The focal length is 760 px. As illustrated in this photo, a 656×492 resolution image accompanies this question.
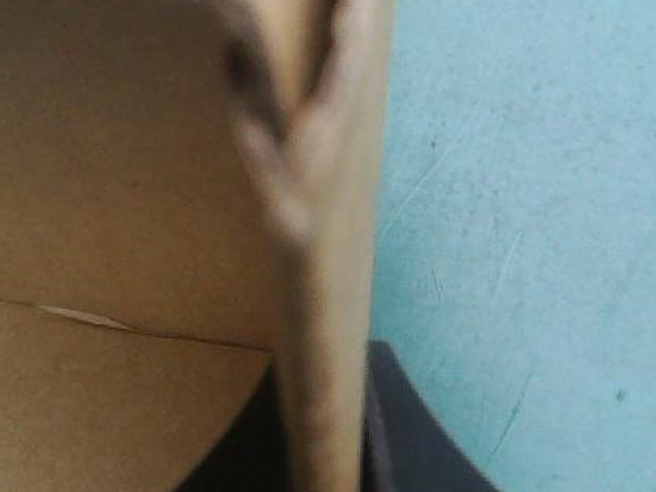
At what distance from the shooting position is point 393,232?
0.300 meters

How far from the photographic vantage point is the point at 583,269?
290mm

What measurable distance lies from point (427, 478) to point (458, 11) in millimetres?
267

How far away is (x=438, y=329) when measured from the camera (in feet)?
0.956

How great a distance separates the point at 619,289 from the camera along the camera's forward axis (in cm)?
28.8

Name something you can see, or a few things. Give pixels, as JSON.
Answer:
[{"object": "brown board", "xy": [329, 249]}]

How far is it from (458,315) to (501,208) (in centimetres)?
4.5

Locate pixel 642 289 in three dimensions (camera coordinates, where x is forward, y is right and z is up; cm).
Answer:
(28.7, 11.6, -1.6)

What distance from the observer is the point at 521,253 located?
0.294 meters

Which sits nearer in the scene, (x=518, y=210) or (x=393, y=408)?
(x=393, y=408)

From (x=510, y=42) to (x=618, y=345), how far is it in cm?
12.6

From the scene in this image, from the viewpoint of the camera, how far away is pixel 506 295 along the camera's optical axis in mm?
291

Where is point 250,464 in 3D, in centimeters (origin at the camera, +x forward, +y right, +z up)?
(8.5, -0.8, -2.4)

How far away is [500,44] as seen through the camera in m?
0.311

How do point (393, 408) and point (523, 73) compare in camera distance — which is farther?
point (523, 73)

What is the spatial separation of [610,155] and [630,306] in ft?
0.191

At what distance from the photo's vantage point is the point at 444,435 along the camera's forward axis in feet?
0.297
